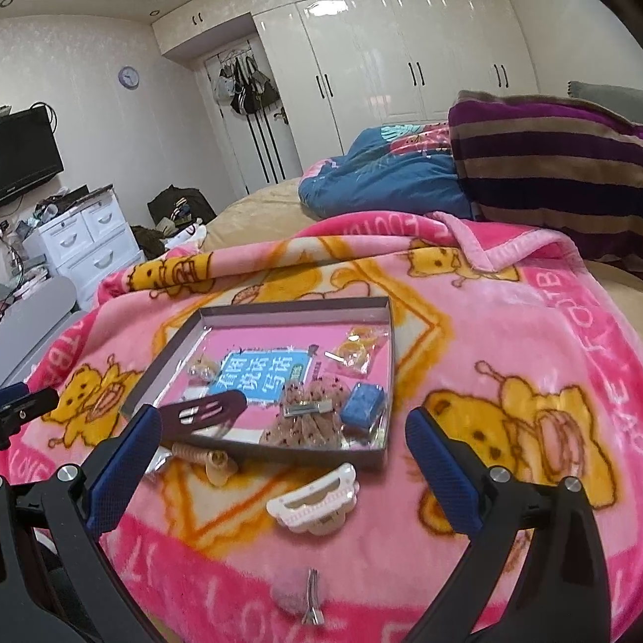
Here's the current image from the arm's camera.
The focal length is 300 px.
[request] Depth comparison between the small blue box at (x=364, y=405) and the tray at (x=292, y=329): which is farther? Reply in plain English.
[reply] Between the tray at (x=292, y=329) and the small blue box at (x=364, y=405), the one that lies farther from the camera is the tray.
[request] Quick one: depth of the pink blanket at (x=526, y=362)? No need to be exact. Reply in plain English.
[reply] The z-distance from the camera to the pink blanket at (x=526, y=362) is 0.26 metres.
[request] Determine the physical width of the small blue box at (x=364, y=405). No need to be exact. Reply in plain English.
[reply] The real width of the small blue box at (x=364, y=405) is roughly 0.03 metres.
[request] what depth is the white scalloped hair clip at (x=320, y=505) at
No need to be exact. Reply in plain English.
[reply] The camera is separated from the white scalloped hair clip at (x=320, y=505) by 0.20 metres.
